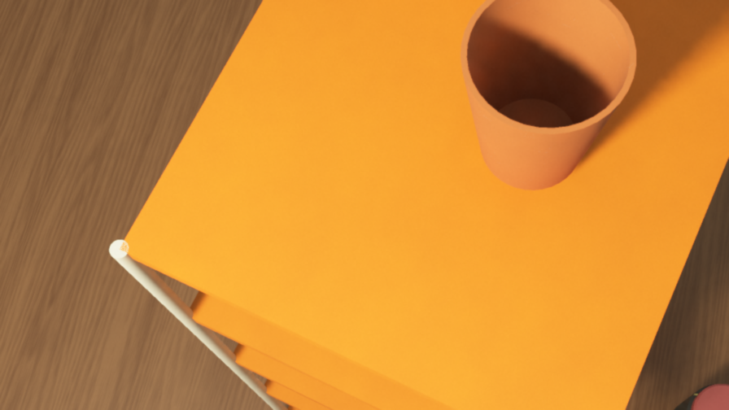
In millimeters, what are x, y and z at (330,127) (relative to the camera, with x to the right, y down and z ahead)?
(-20, -45, 604)

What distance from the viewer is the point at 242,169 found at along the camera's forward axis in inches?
23.61

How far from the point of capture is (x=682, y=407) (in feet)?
3.598

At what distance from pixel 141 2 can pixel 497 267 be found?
954 mm

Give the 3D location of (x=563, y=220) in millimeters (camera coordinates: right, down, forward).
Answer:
(109, 9, 575)

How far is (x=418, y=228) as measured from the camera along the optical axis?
0.580 meters

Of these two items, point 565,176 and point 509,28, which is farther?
point 565,176

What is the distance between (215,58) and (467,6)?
2.556 ft

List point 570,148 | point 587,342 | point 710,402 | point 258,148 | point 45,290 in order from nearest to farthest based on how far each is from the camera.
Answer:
point 570,148
point 587,342
point 258,148
point 710,402
point 45,290

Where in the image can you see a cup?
(543, 83)

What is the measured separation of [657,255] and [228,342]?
2.459ft

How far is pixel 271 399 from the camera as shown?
1.069 meters

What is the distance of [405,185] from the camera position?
58.9cm

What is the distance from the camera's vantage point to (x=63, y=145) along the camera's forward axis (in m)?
1.332

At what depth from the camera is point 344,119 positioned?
60.5cm

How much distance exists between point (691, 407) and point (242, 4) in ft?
2.468

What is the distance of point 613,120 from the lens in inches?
23.32

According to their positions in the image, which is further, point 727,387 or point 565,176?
point 727,387
